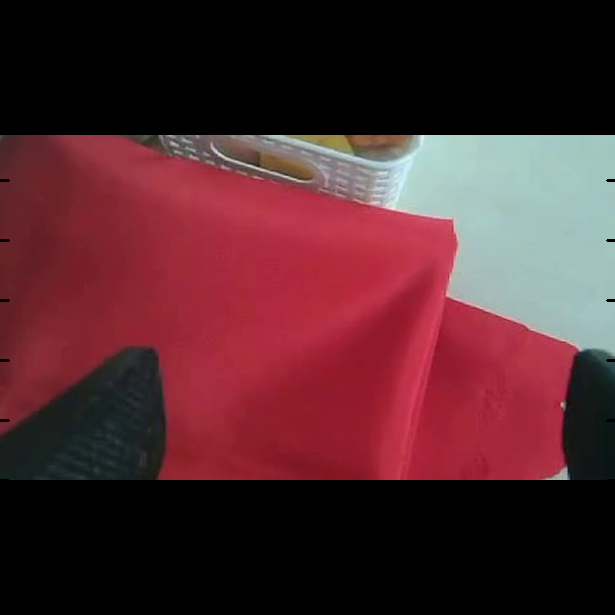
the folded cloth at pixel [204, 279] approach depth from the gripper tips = 18.8 cm
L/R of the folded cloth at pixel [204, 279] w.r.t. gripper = left
